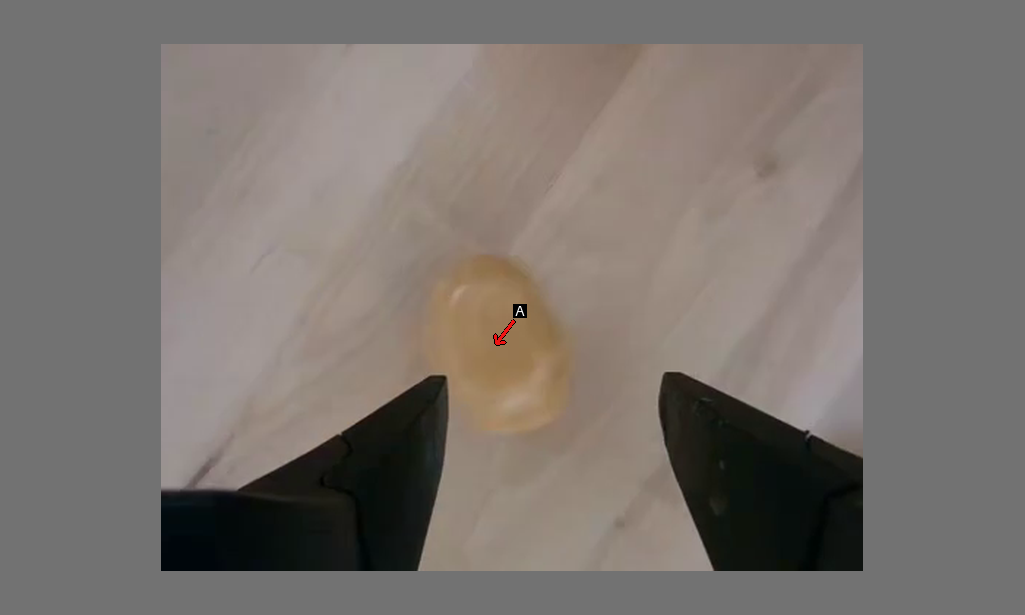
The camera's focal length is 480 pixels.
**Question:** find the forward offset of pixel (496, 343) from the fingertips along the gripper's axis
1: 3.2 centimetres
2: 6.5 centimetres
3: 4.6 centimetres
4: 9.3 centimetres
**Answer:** 1: 3.2 centimetres

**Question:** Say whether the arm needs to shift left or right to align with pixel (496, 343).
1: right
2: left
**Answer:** 2: left

